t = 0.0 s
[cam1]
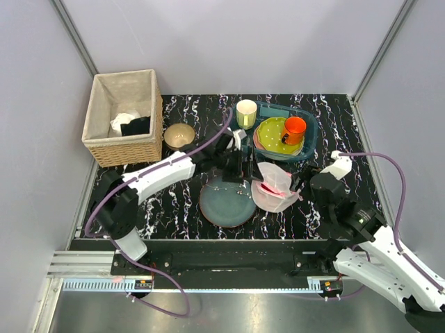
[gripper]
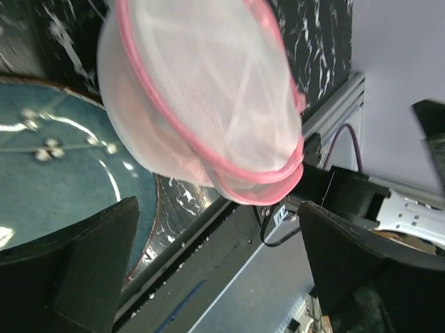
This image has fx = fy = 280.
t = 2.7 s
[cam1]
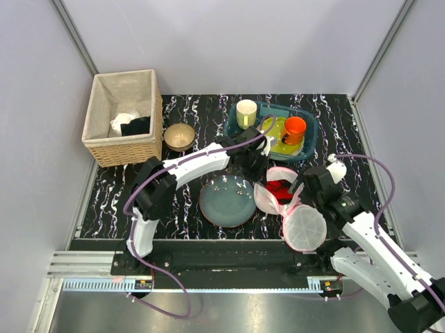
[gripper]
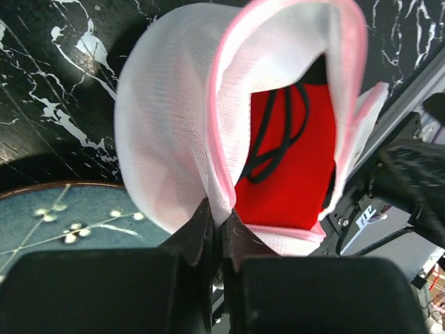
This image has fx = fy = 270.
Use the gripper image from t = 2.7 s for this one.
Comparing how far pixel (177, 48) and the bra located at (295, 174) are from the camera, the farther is the bra located at (295, 174).
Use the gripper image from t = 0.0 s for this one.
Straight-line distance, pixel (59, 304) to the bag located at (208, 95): 4.5 in.
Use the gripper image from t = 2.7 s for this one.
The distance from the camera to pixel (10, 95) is 6.2 in.
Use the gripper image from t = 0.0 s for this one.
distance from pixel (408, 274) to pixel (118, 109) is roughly 7.0 in
